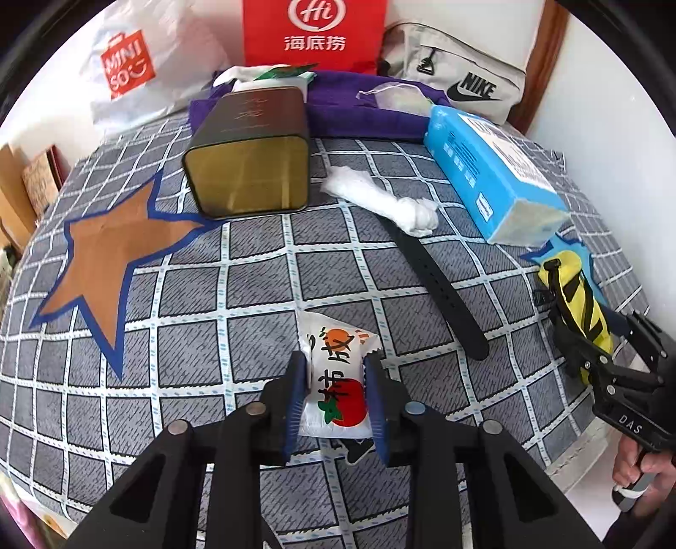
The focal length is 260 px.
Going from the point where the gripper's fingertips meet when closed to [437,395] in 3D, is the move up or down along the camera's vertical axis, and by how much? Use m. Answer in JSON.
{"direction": "down", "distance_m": 0.020}

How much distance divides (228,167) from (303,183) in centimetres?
5.0

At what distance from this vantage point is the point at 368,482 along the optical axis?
0.321 feet

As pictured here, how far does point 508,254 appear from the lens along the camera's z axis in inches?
7.09

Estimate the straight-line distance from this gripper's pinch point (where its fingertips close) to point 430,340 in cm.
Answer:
5.6

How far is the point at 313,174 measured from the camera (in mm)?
203

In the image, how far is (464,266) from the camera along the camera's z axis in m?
0.169

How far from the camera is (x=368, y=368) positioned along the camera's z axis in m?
0.107

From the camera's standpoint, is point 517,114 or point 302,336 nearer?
point 302,336

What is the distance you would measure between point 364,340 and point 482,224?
148 millimetres

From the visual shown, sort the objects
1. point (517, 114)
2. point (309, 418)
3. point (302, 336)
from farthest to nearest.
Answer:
point (517, 114), point (302, 336), point (309, 418)

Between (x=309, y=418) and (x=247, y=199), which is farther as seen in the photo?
(x=247, y=199)

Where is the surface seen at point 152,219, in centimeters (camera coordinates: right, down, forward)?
(-14.5, -5.9, 16.5)

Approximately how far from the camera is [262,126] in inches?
5.10

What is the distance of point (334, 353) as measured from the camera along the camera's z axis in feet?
0.390

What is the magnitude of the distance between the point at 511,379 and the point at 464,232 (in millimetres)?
119

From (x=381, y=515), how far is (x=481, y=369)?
9.9 cm

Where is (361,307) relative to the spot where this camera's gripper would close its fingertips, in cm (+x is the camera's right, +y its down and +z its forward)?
(1.5, -2.7, 1.4)

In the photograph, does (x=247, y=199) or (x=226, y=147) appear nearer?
(x=226, y=147)

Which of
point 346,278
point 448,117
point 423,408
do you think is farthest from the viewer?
point 448,117

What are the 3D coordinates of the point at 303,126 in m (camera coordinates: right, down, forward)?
(-0.019, -0.103, 0.136)

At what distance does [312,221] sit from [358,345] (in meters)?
0.094

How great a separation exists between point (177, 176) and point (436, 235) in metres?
0.232

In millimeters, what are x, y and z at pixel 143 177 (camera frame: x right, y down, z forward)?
(-195, -119, 194)

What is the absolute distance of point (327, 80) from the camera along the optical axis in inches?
12.58

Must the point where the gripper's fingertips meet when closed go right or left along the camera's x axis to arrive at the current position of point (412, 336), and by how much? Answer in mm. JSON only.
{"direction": "right", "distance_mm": 44}

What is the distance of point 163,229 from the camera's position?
0.161 meters
